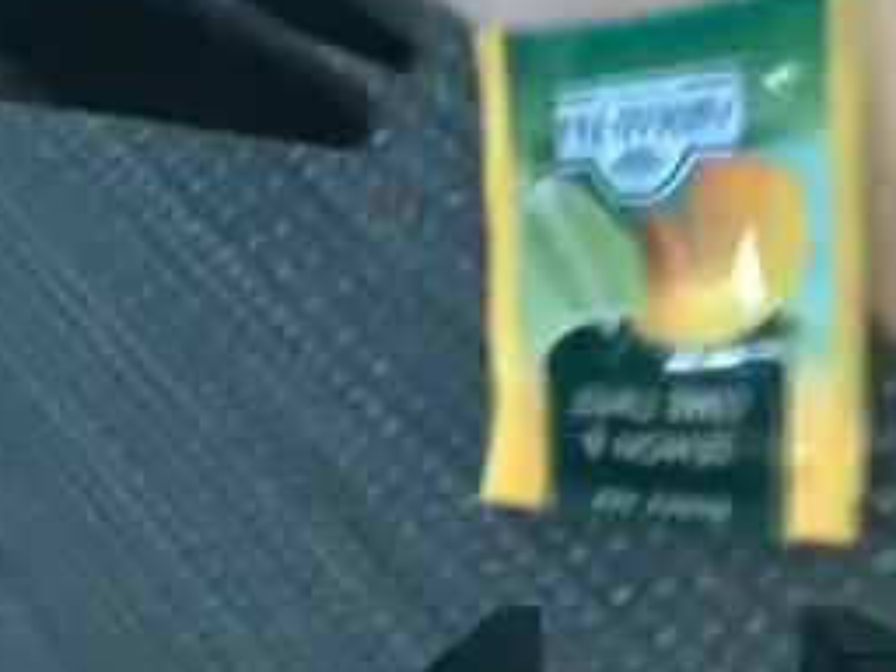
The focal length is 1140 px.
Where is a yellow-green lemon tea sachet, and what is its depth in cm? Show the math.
Location: (673, 124)
Opposite edges: (669, 11), (677, 518)
Span in pixels = sqrt((677 - 669)**2 + (518 - 11)**2) = 507 px
True span ~ 7.3 cm
Depth = focal length * true span / span in pixels = 1140 * 7.3 / 507 = 16.4 cm
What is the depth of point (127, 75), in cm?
12.8
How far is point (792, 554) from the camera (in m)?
0.167
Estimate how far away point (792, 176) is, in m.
0.153
